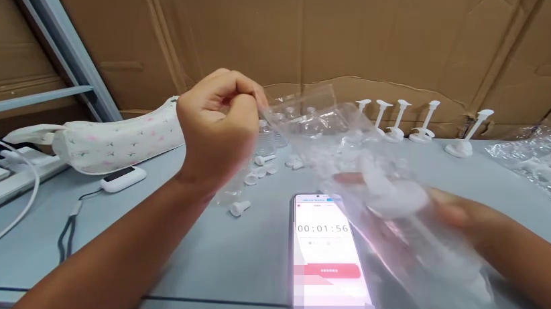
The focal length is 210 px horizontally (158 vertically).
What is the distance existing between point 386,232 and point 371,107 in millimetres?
393

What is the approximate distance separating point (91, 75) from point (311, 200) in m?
0.569

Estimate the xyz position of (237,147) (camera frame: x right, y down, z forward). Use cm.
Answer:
(-2.6, -0.7, 14.6)

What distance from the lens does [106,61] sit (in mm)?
456

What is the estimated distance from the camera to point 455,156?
443mm

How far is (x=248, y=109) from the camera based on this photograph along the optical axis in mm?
145

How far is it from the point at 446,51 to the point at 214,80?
1.654 feet

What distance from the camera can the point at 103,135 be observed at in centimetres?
37.0

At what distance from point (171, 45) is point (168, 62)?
4.9cm

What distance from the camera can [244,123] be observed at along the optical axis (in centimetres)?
13.8

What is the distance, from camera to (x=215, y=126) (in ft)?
0.449

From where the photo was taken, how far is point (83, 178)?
416 millimetres

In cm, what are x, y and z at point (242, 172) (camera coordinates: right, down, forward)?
(-5.8, 3.8, 40.0)

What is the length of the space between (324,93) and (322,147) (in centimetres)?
18.0

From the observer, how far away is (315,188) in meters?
0.366

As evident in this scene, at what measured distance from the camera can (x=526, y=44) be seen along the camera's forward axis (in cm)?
32.6

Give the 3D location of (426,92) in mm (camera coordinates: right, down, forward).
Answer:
(349, -186, 438)

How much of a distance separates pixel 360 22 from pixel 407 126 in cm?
33.7
